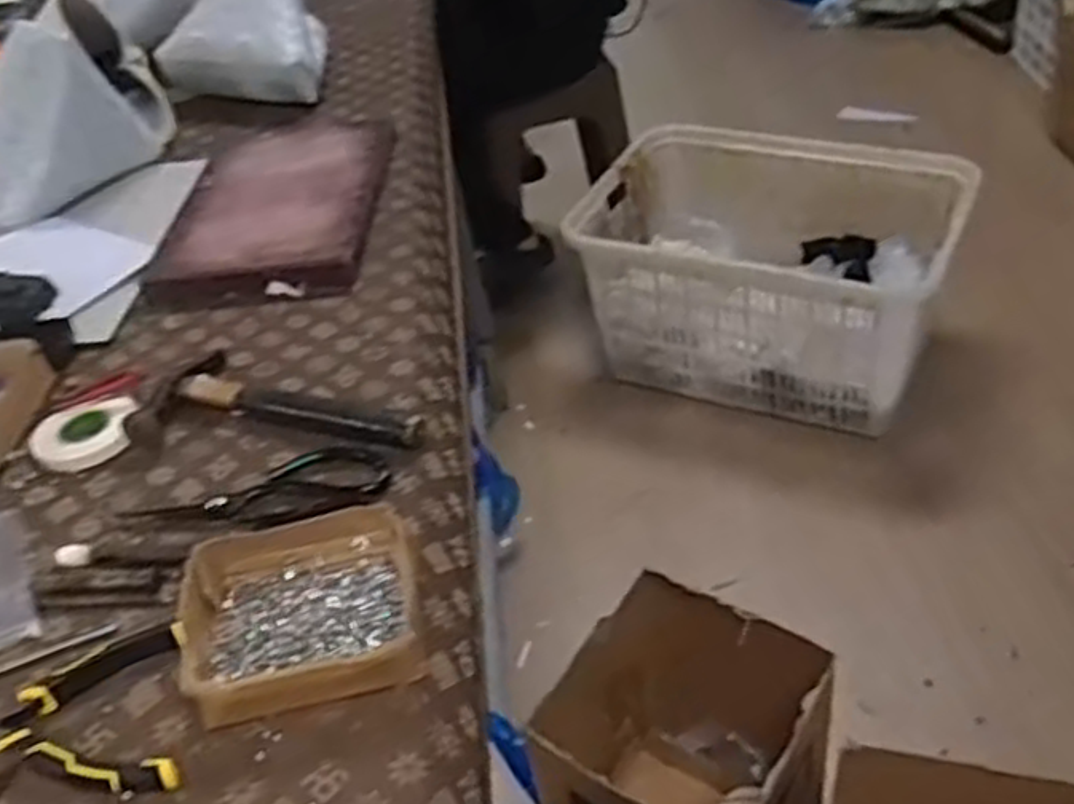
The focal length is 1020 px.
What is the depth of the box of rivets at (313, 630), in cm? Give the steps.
Edge pixels: (173, 638), (416, 586)
Physical size across the view ≈ 15.8 cm
Apparent size = sqrt((416 - 173)^2 + (638 - 586)^2) = 249 px
Depth = focal length * physical size / apparent size = 1020 * 15.8 / 249 = 64.7 cm
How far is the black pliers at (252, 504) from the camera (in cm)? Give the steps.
Edge pixels: (120, 518), (384, 454)
Physical size across the view ≈ 19.9 cm
Apparent size = sqrt((384 - 120)^2 + (518 - 454)^2) = 272 px
Depth = focal length * physical size / apparent size = 1020 * 19.9 / 272 = 74.6 cm
